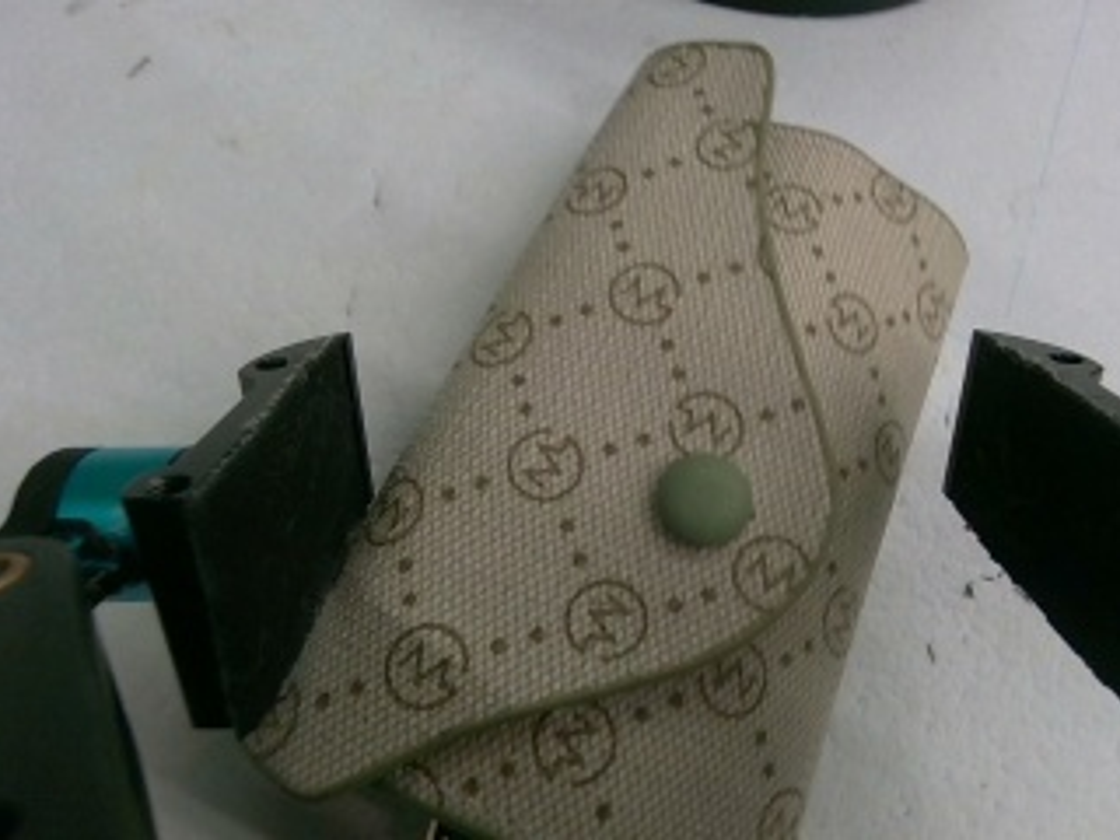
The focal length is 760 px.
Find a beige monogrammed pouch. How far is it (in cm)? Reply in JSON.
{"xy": [565, 673], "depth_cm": 7.9}
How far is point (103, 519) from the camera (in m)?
0.066
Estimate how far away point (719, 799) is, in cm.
8.0
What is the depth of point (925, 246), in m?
0.107
